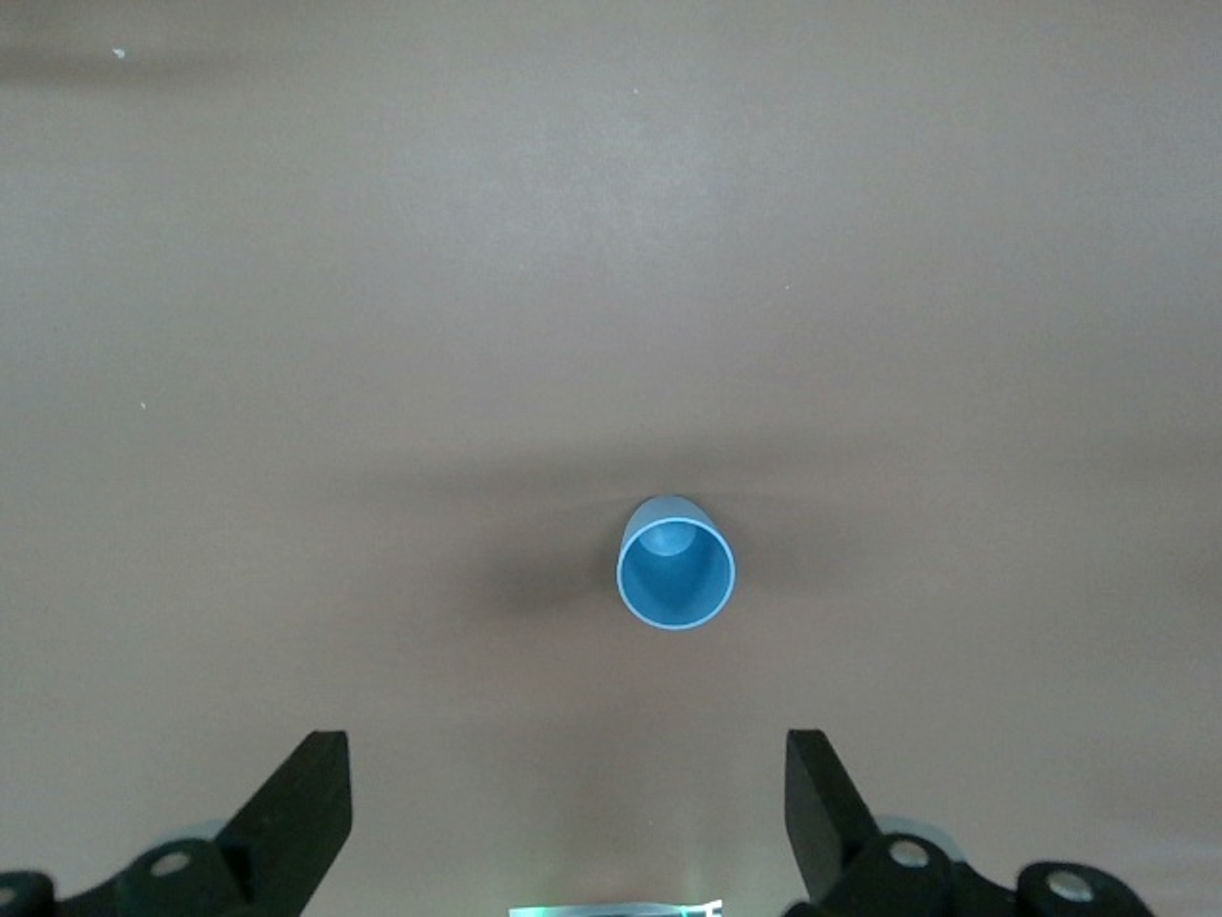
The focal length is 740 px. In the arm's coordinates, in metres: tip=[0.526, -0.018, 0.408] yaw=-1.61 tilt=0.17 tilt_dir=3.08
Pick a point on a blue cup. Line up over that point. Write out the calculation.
Blue cup: at (676, 562)
Where the gripper would land: (605, 409)
Offset right in the picture ≈ 0.053 m
Offset up in the picture ≈ -0.117 m
Picture right, in the arm's axes = (cos(yaw), sin(yaw)) = (cos(-1.61), sin(-1.61)) = (-0.039, -0.999)
Picture up, in the arm's axes = (-sin(yaw), cos(yaw)) = (0.999, -0.039)
Move = offset right × picture right + offset up × picture up = 0.053 × (-0.039, -0.999) + (-0.117) × (0.999, -0.039) = (-0.119, -0.048) m
Goal = tip + move = (0.526, -0.018) + (-0.119, -0.048) = (0.407, -0.066) m
Distance to move = √((-0.119)² + (-0.048)²) = 0.128 m
Lined up to begin with (within 0.02 m)? 0.128 ≥ 0.02, so no
